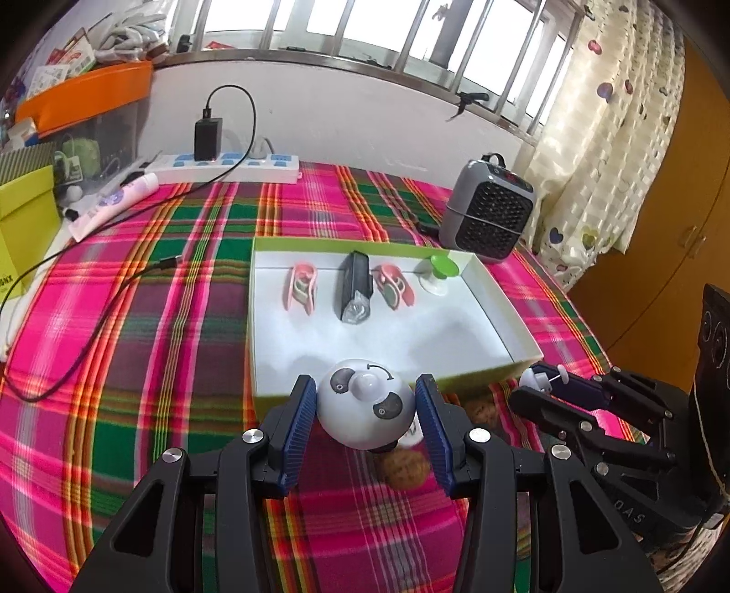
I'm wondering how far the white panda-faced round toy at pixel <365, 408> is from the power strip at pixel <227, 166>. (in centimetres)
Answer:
about 39.2 cm
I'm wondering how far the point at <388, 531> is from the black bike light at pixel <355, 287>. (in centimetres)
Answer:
about 17.6 cm
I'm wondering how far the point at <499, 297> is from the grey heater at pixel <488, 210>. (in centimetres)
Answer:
about 11.4 cm
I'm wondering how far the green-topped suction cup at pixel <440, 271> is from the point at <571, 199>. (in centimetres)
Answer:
about 64.5 cm
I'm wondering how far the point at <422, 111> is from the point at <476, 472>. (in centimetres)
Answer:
about 64.5 cm
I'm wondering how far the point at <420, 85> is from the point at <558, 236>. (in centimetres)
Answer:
about 55.3 cm
